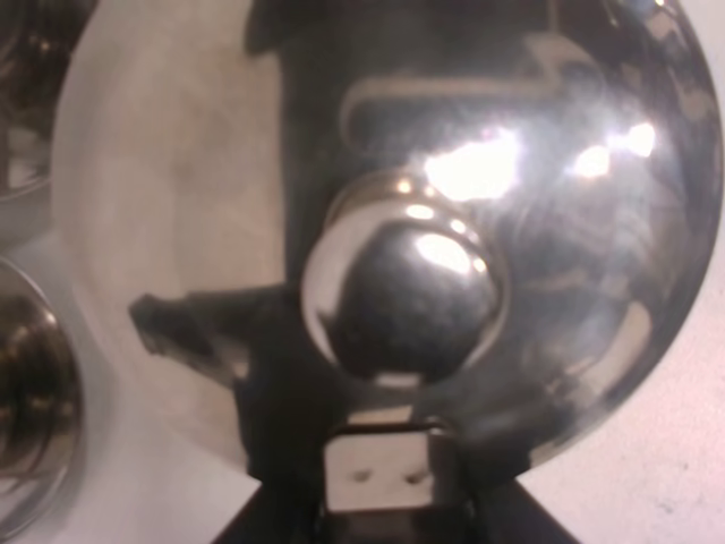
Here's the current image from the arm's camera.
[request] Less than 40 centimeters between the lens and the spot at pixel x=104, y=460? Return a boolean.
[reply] True
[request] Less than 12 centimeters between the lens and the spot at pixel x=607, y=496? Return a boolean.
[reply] False
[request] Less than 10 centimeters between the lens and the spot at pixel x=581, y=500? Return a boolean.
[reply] False
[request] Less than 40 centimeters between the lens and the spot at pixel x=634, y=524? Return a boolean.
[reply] True
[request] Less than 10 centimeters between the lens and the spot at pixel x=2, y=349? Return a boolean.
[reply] False
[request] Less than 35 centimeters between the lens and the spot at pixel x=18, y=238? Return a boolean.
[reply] True
